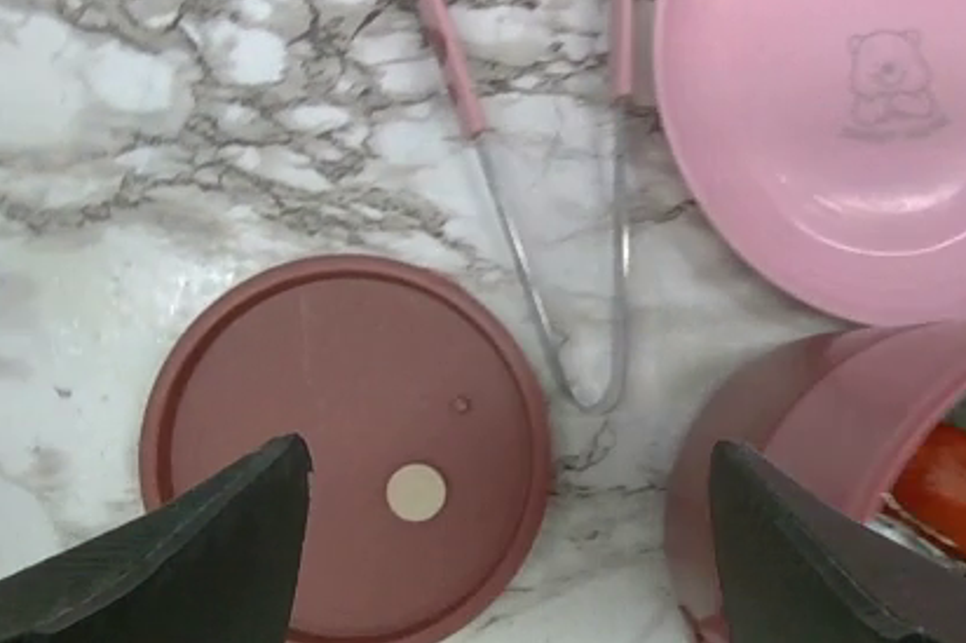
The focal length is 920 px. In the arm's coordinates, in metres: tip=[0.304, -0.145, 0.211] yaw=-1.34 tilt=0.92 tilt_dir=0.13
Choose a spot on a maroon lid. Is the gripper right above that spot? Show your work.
Maroon lid: at (362, 355)
Going straight down, the gripper lands at: (465, 416)
Error right in the picture ≈ -0.038 m
Error up in the picture ≈ 0.022 m
Picture right, in the arm's axes = (cos(yaw), sin(yaw)) = (cos(-1.34), sin(-1.34)) = (0.229, -0.973)
Picture up, in the arm's axes = (-sin(yaw), cos(yaw)) = (0.973, 0.229)
Move = error right × picture right + error up × picture up = -0.038 × (0.229, -0.973) + 0.022 × (0.973, 0.229) = (0.013, 0.042) m
Target = tip + move = (0.304, -0.145) + (0.013, 0.042) = (0.317, -0.103) m
Length of the move = √(0.013² + 0.042²) = 0.044 m
Lined up (within 0.02 m)? 0.044 ≥ 0.02, so no
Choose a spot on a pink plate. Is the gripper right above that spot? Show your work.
Pink plate: at (908, 34)
Going straight down, the gripper lands at: (465, 416)
Error right in the picture ≈ 0.174 m
Error up in the picture ≈ 0.150 m
Picture right, in the arm's axes = (cos(yaw), sin(yaw)) = (cos(-1.34), sin(-1.34)) = (0.229, -0.973)
Picture up, in the arm's axes = (-sin(yaw), cos(yaw)) = (0.973, 0.229)
Move = error right × picture right + error up × picture up = 0.174 × (0.229, -0.973) + 0.150 × (0.973, 0.229) = (0.186, -0.135) m
Target = tip + move = (0.304, -0.145) + (0.186, -0.135) = (0.490, -0.280) m
Length of the move = √(0.186² + (-0.135)²) = 0.230 m
Lined up (within 0.02 m)? 0.230 ≥ 0.02, so no
